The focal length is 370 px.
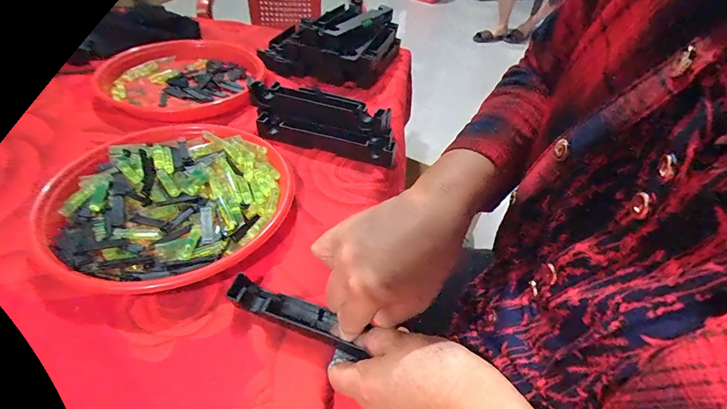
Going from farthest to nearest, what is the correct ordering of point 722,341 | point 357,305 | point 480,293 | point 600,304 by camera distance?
point 480,293
point 357,305
point 600,304
point 722,341

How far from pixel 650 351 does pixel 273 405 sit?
0.817 ft

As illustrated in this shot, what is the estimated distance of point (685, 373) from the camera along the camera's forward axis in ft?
0.405

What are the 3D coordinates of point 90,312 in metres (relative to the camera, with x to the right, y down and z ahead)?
(-0.234, 0.092, 0.317)

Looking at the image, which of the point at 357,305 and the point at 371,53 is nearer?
the point at 357,305

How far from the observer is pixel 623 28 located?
0.595 ft

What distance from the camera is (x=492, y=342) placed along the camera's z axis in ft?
0.926

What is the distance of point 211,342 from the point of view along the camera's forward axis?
317mm

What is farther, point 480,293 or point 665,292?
point 480,293

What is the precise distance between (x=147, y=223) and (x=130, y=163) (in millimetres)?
90

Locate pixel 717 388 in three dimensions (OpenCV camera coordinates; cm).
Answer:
(11.1, 5.7, 11.6)

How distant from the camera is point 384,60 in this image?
29.01 inches

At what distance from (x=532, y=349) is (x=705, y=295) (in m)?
0.125

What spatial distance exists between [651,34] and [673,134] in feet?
0.159

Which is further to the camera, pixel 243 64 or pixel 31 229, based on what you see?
pixel 243 64

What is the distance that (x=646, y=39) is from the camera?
0.168 meters

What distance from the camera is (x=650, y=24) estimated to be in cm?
16.6

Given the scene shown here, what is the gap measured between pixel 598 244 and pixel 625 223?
0.019 m

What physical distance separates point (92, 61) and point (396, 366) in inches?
26.49

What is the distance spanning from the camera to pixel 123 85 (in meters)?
0.591

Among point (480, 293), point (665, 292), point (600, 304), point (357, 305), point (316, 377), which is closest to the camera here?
point (665, 292)

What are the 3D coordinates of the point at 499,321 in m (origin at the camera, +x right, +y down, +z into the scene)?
(0.101, 0.087, 0.277)

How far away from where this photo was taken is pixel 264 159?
46.5 centimetres
